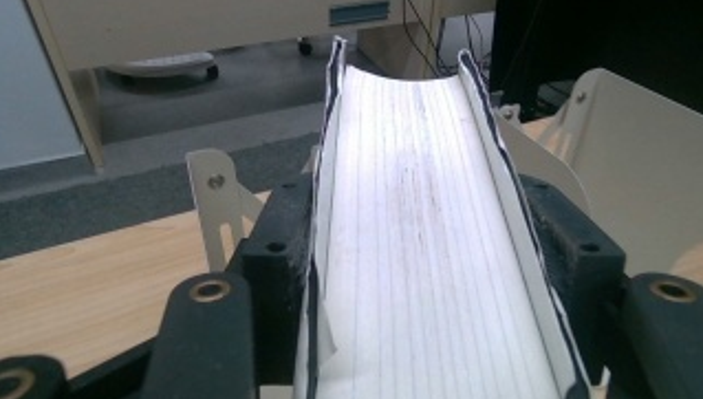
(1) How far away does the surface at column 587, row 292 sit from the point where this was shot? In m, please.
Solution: 0.075 m
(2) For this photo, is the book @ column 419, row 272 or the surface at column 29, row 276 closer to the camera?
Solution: the book @ column 419, row 272
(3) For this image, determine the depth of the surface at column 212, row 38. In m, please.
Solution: 1.420 m
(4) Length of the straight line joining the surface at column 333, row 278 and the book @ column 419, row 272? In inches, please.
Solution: 0.6 in
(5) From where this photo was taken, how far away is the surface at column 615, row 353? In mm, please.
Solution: 73 mm
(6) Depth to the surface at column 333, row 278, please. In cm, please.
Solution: 8.4 cm
